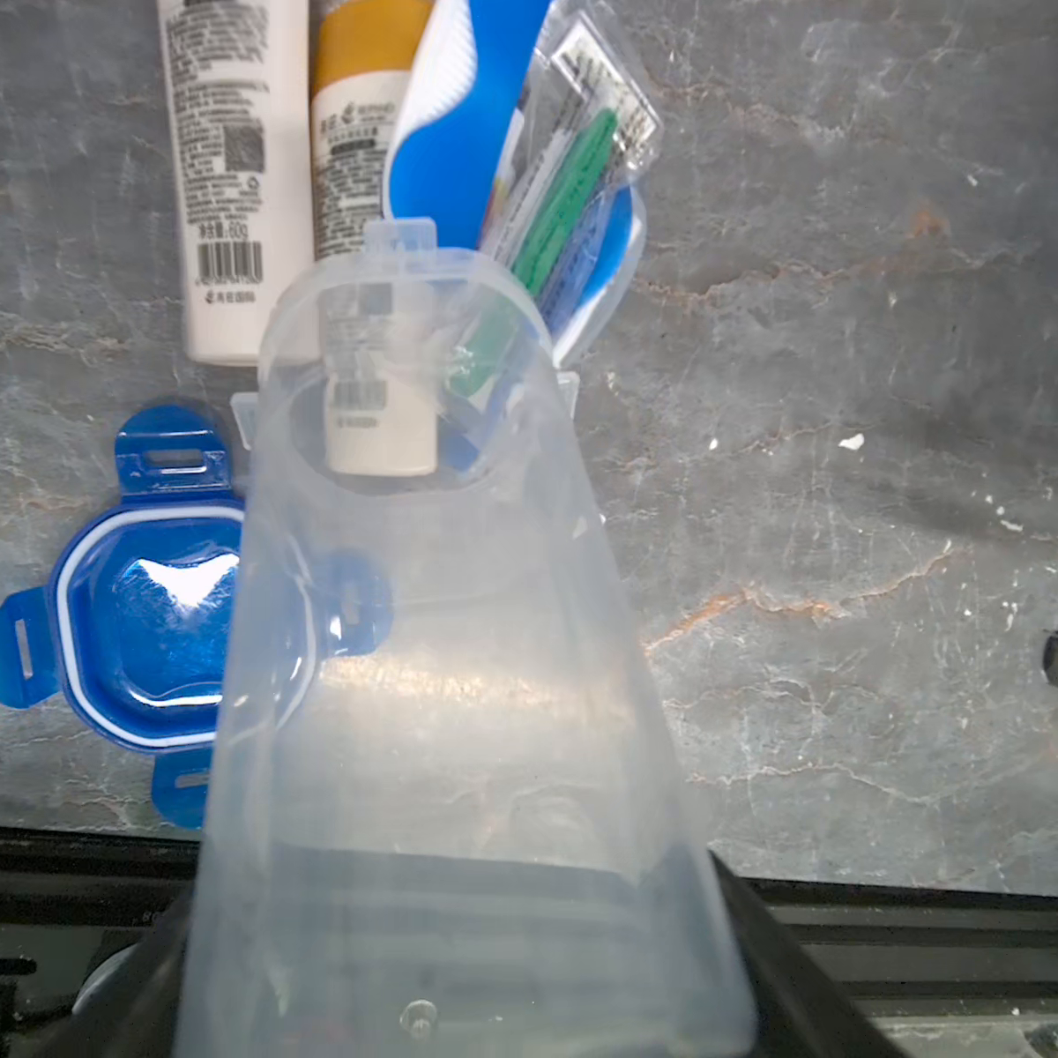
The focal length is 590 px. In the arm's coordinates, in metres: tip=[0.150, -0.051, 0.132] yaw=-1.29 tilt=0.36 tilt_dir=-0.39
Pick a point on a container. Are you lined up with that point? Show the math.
Container: pixel (458, 890)
Spot straight below the gripper: (384, 616)
Gap right in the picture ≈ -0.008 m (as if seen from straight overhead; perspective puts the point's pixel right of the landing spot)
Gap up in the picture ≈ 0.025 m (as if seen from straight overhead; perspective puts the point's pixel below the landing spot)
Picture right, in the arm's axes = (cos(yaw), sin(yaw)) = (cos(-1.29), sin(-1.29)) = (0.277, -0.961)
Picture up, in the arm's axes = (-sin(yaw), cos(yaw)) = (0.961, 0.277)
Move = gap right × picture right + gap up × picture up = -0.008 × (0.277, -0.961) + 0.025 × (0.961, 0.277) = (0.022, 0.015) m
Goal = tip + move = (0.150, -0.051) + (0.022, 0.015) = (0.172, -0.036) m
Length of the move = √(0.022² + 0.015²) = 0.027 m
Lined up (within 0.02 m)? 0.027 ≥ 0.02, so no
